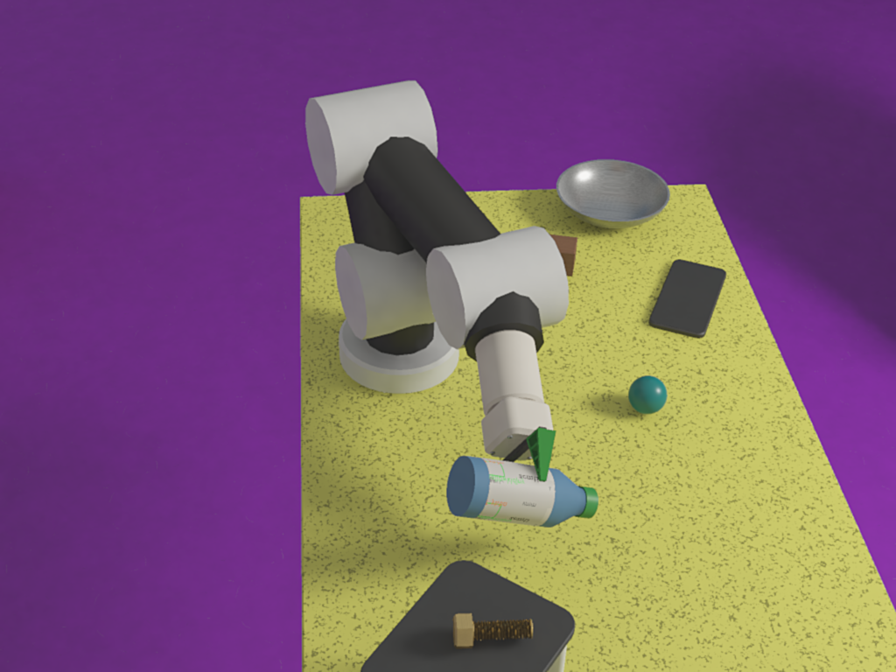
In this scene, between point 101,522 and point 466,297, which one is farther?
point 101,522

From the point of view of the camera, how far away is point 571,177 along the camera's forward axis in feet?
5.797

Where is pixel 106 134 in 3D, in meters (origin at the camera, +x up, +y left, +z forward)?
(0.533, 0.904, 3.447)

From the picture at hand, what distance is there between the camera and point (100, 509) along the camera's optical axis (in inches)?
94.93

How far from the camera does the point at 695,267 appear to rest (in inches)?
64.63

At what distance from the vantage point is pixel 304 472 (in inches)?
53.54

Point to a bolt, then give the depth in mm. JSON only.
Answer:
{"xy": [487, 630], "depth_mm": 1023}

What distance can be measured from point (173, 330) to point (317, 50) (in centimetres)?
133.2

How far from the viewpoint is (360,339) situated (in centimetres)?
147.4

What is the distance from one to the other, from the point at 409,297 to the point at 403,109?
0.198 metres

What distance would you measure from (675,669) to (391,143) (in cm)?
59.8

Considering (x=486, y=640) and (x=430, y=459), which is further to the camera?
(x=430, y=459)

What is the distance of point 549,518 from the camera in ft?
3.947

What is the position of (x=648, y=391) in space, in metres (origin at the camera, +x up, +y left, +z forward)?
(-0.060, -0.218, 1.412)

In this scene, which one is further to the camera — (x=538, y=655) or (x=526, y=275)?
(x=526, y=275)

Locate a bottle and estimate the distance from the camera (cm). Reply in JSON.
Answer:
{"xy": [515, 493], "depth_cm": 118.0}

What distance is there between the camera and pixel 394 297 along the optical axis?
1.386 meters

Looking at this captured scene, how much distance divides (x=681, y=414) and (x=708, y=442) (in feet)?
0.163

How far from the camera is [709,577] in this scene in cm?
126.1
